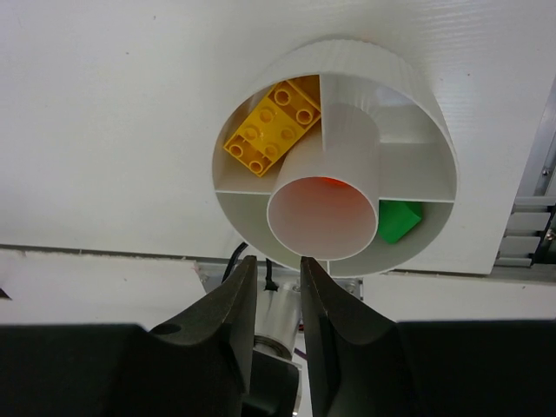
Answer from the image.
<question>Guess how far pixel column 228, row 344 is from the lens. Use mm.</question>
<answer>Roughly 74 mm.</answer>
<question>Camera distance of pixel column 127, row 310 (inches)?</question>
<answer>Roughly 21.3 in.</answer>
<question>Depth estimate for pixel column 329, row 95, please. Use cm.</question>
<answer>Roughly 18.0 cm.</answer>
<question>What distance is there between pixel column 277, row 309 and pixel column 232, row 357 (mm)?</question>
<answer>Roughly 304 mm.</answer>
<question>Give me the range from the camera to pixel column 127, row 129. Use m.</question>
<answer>Roughly 0.325 m.</answer>
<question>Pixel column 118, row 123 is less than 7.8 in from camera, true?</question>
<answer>No.</answer>
